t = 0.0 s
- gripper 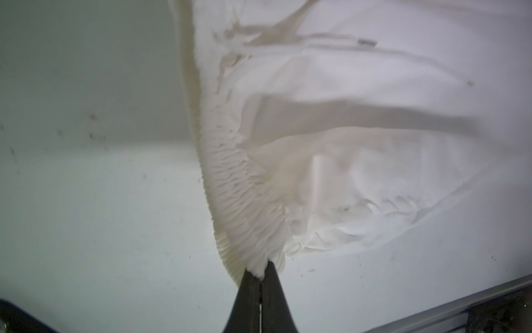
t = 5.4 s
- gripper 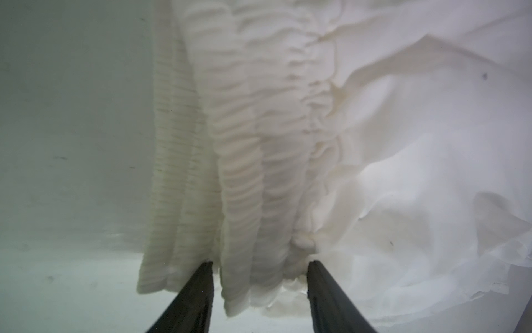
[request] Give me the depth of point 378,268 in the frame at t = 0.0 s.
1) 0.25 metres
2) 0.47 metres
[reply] 1
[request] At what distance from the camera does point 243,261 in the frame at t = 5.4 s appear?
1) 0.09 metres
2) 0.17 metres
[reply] 1
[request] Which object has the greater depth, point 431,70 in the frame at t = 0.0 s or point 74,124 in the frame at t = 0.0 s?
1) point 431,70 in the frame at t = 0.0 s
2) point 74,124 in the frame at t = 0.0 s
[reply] 1
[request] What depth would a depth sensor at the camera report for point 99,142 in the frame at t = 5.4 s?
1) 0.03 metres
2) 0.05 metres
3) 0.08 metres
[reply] 3
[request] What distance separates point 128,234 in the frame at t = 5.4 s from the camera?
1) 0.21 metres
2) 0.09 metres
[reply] 2
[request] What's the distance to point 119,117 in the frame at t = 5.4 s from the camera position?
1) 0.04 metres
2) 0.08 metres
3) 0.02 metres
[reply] 2
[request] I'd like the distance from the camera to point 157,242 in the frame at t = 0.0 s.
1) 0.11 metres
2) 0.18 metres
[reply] 2
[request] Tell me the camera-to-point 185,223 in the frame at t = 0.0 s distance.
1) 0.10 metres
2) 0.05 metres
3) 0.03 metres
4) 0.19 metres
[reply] 4
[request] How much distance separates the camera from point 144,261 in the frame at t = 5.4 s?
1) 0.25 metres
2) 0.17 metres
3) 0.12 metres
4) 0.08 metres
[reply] 4
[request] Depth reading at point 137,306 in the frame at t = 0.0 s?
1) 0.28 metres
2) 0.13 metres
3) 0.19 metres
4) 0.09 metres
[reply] 3
